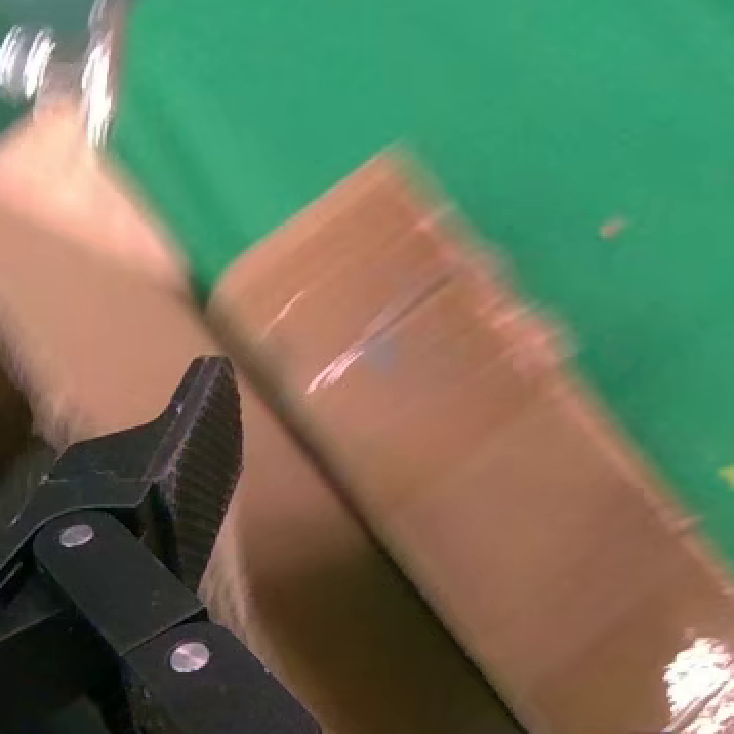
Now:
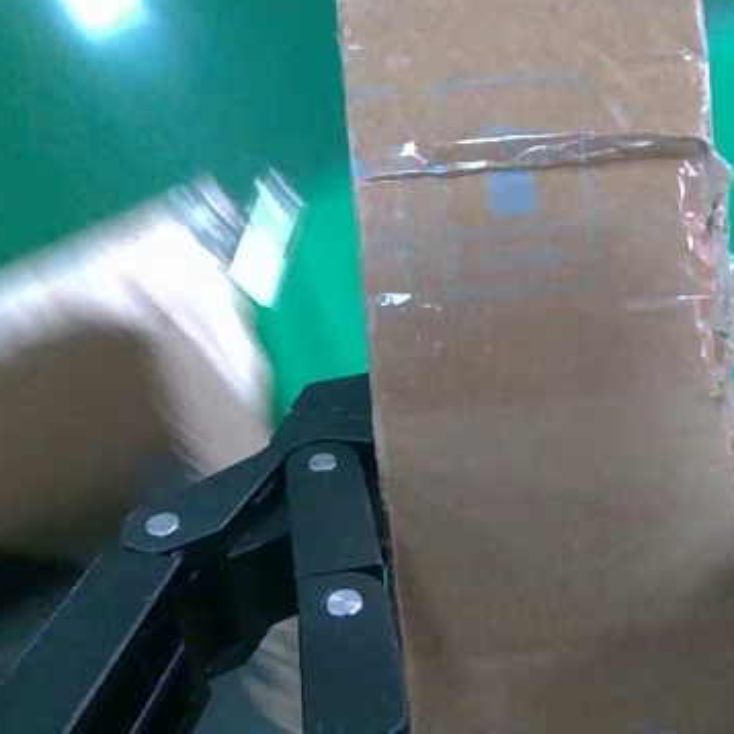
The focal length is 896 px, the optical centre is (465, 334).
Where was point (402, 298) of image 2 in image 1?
moved
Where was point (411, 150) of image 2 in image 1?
moved
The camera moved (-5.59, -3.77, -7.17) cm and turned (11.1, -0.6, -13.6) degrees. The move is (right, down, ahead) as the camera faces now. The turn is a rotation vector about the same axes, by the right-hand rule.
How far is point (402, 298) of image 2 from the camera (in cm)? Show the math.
Match in image 1: it moved, so can't triangulate
Depth ~ 12.1 cm
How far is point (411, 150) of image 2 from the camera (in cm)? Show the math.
Match in image 1: it moved, so can't triangulate
Depth ~ 12.1 cm
